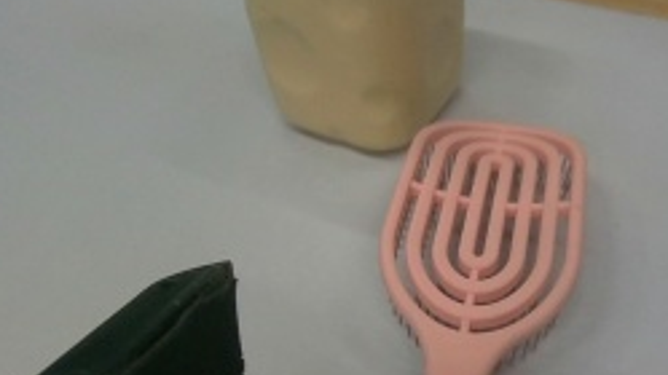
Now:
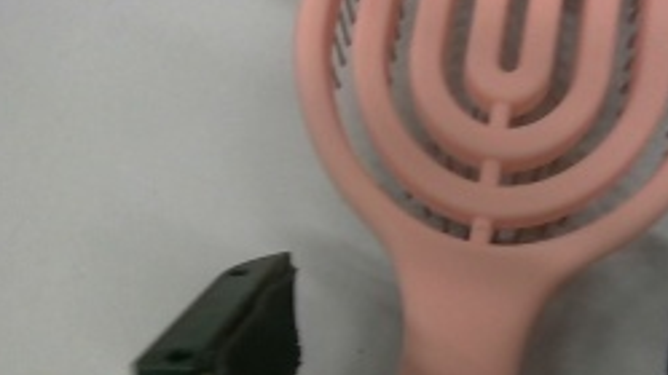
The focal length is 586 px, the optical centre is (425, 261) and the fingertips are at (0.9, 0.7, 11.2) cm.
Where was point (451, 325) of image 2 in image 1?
[449, 371]
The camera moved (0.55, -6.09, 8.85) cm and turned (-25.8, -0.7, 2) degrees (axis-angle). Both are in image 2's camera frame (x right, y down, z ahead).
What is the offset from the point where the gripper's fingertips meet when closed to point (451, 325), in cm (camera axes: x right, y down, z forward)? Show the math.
In image 1: (449, 371)
Lens distortion: small
Without the rotation = (449, 371) rotated by (25.8, 0.7, -2) degrees = (456, 101)
Shift in y = 101 - 325 = -224 px
Pixels from centre = 101 - 261 = -160 px
Depth = (focal length * move down - pixels from centre * move ahead) / shift = (586 * (-6.09) - (-160) * 8.85) / (-224) = (-3568.74 - (-1416)) / (-224) = -2152.74 / (-224) = 9.6 cm
Right of the camera = (x - centre x) * depth / focal length = (451 - 425) * 9.6 / 586 = 0.4 cm
Down from the camera = (y - centre y) * depth / focal length = (325 - 261) * 9.6 / 586 = 1.0 cm
From the fingertips = (right, down, depth) - fingertips = (0.4, 1.0, 9.6) - (0.9, 0.7, 11.2) = (-0.5, 0.3, -1.6) cm
If I closed now, would that point be between the fingertips? yes
